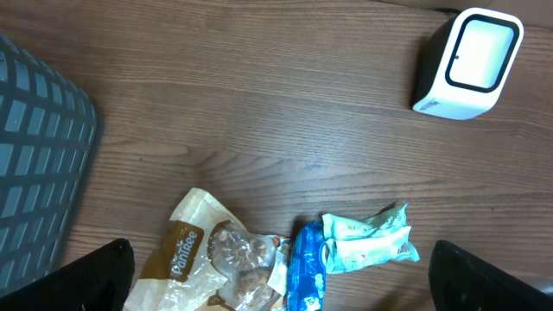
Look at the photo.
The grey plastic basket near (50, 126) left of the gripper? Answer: yes
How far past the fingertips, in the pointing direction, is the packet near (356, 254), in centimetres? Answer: The packet near (356, 254) is 19.8 centimetres ahead.
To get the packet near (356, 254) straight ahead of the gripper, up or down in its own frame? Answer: In the gripper's frame, the vertical direction toward the packet near (356, 254) is down.
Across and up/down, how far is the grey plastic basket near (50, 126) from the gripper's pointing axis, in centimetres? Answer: It's 22.4 centimetres to the left and 2.2 centimetres down in the gripper's frame.
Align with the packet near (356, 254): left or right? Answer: Right, that's it.
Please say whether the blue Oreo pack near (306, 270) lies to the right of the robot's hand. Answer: yes
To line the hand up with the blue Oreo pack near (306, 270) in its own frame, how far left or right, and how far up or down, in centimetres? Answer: To center the blue Oreo pack near (306, 270) on the tool axis, the gripper moves 3.5 centimetres to the right and 21.1 centimetres down.
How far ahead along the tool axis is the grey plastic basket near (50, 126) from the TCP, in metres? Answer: About 0.187 metres, forward only.
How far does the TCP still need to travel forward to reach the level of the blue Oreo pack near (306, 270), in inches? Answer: 7.1 inches.
